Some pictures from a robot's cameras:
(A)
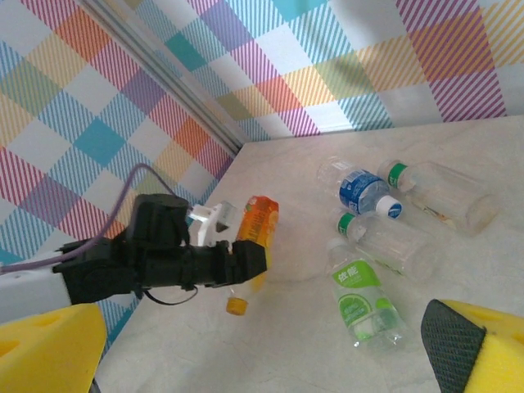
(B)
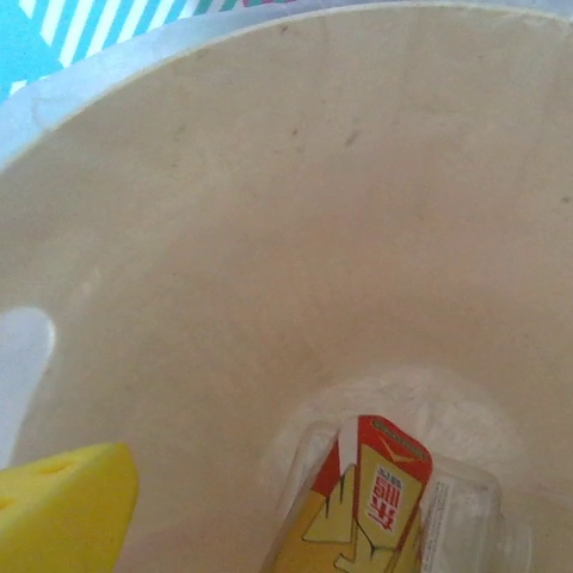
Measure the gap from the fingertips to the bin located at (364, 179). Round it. About 15 cm
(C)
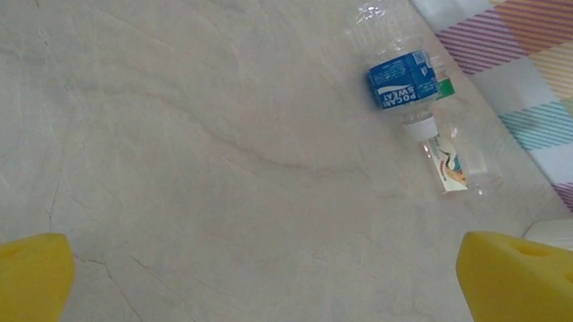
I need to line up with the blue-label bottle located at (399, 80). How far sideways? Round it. Right by 14 cm
